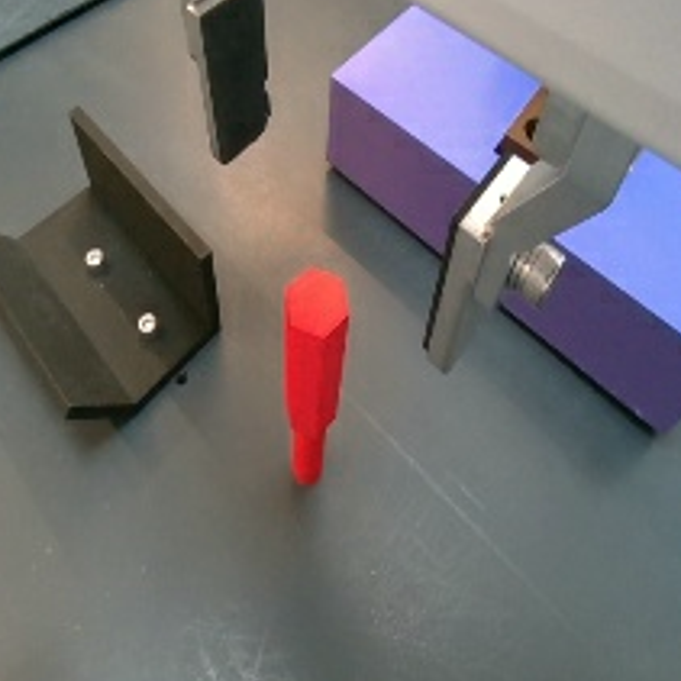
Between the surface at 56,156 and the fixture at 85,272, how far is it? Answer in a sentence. The straight-line distance between the fixture at 85,272 and the surface at 56,156 is 3.6 inches.
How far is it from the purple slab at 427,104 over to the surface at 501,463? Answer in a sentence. In the real scene, the purple slab at 427,104 and the surface at 501,463 are separated by 6.1 inches, point to point.
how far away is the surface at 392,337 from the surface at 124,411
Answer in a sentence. The segment joining the surface at 124,411 and the surface at 392,337 has a length of 5.7 inches.
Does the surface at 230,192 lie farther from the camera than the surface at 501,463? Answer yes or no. Yes
